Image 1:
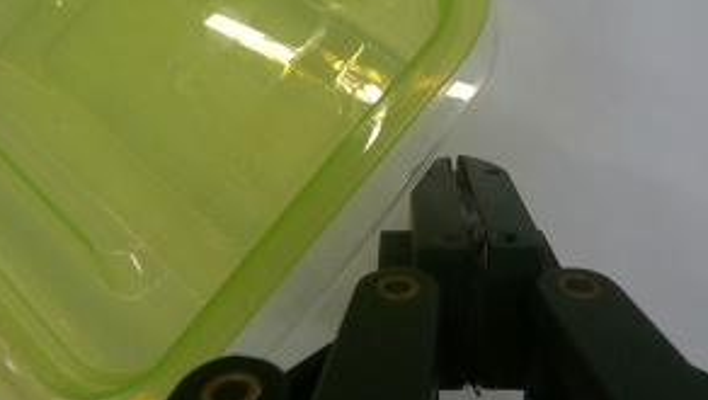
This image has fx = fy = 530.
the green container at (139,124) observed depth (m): 0.158
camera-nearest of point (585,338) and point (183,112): point (585,338)
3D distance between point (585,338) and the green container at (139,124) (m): 0.138
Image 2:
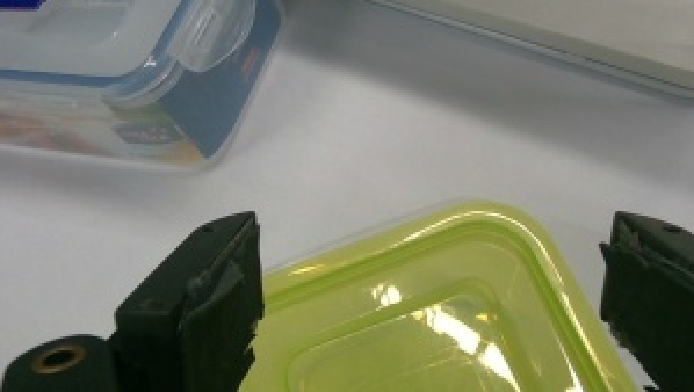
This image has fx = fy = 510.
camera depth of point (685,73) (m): 0.202
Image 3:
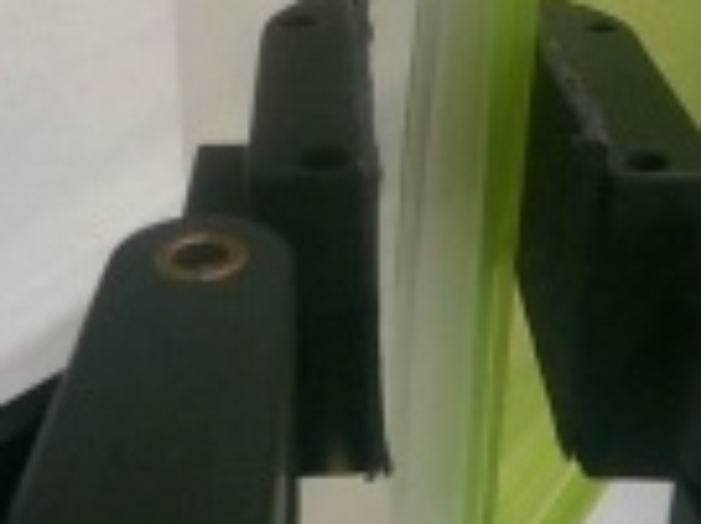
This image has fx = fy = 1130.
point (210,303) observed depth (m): 0.072
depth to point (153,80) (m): 0.228
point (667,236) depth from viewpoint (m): 0.082
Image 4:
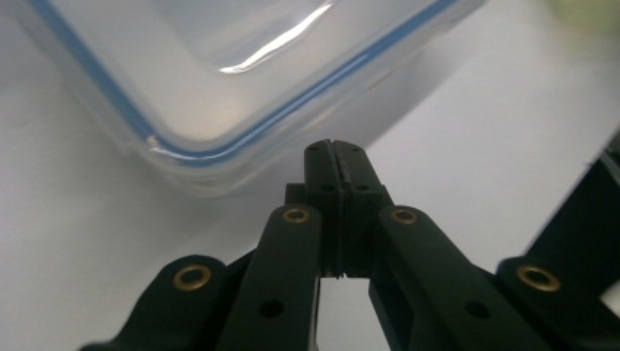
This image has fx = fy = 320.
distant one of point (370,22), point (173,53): point (370,22)
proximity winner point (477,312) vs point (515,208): point (477,312)
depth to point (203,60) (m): 0.163
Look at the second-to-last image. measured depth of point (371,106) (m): 0.093
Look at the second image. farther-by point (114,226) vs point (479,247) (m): 0.053
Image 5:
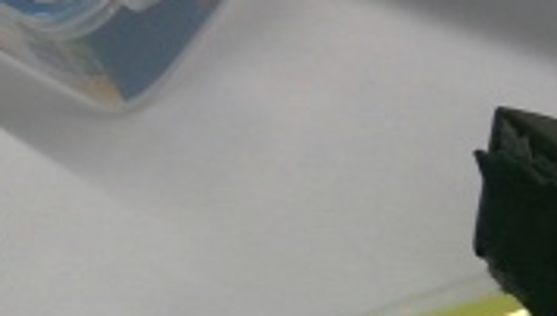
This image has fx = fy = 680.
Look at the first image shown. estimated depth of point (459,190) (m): 0.094
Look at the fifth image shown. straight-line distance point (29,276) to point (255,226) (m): 0.080
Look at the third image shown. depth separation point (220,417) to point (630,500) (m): 0.184
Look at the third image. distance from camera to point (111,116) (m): 0.218
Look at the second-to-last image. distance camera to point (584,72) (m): 0.250
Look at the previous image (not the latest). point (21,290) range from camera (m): 0.118
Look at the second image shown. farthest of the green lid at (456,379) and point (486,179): point (486,179)
